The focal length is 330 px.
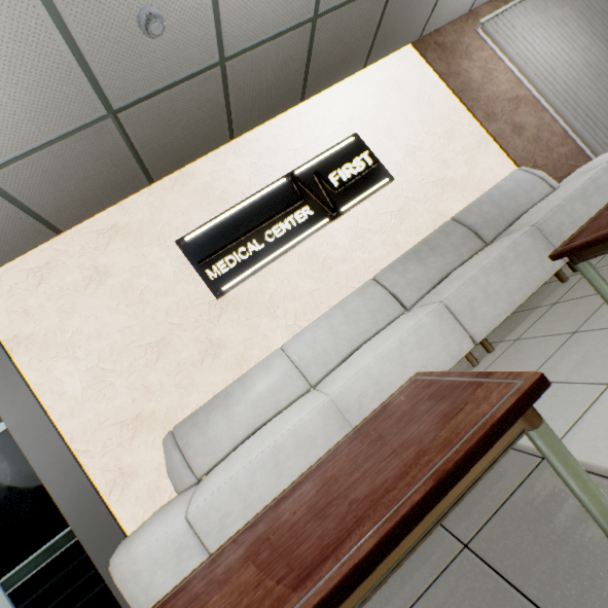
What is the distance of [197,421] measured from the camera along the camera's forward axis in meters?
2.93

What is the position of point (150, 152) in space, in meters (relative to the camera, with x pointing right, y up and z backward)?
(-1.44, 1.43, -3.11)

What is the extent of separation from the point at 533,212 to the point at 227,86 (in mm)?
3226

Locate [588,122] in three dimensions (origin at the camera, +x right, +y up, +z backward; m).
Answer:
(3.82, 2.43, -4.32)

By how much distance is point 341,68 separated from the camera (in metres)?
3.84

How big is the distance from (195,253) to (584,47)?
20.0ft

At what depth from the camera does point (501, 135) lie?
422cm

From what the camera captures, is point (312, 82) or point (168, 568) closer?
point (168, 568)

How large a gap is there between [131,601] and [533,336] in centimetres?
338

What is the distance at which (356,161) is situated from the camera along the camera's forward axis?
3.82m

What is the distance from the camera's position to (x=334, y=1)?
2955mm

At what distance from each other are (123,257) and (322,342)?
2159mm

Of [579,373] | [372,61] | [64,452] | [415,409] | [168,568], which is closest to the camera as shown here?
[415,409]

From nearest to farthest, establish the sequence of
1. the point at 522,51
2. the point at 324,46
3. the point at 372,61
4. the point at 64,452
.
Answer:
the point at 64,452, the point at 324,46, the point at 372,61, the point at 522,51

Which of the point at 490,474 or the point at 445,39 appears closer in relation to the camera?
the point at 490,474

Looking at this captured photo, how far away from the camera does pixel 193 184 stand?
3.58 metres

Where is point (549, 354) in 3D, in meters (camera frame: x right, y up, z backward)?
(1.57, -0.32, -2.09)

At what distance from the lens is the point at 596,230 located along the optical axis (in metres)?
1.75

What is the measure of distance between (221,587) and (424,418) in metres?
0.90

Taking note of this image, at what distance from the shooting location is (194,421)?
294cm

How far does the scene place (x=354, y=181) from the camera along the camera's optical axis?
12.4 feet

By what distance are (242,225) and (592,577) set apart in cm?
336

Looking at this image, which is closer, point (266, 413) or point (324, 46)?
point (266, 413)
